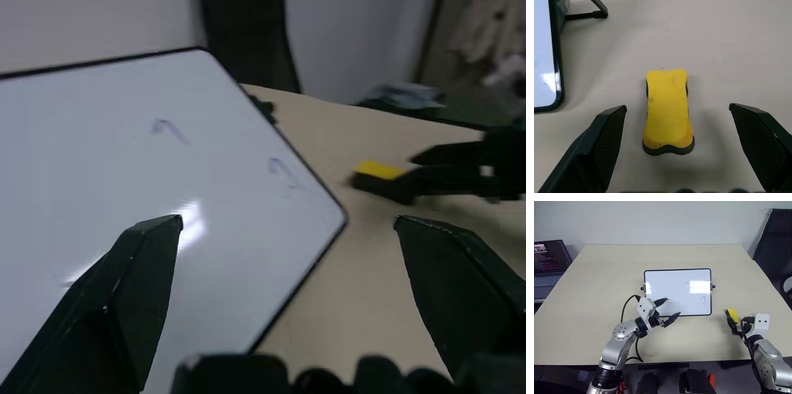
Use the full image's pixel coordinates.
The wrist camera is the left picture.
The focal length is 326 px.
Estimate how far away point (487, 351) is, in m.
0.064
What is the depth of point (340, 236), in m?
0.269
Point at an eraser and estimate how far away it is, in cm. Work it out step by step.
Position in the image: (380, 170)
Edges: (358, 165), (401, 175)
Apparent size = sqrt((401 - 358)**2 + (175 - 165)**2) = 44 px
True size ~ 4.4 cm
Depth = focal length * true size / apparent size = 326 * 4.4 / 44 = 32.6 cm
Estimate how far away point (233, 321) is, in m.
0.174
